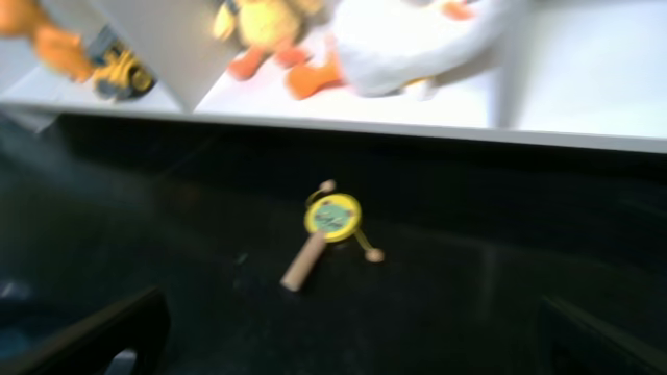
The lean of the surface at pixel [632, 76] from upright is 89°.
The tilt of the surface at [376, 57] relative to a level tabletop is 74°.
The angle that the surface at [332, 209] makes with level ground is 3°.
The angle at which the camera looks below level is 49°.
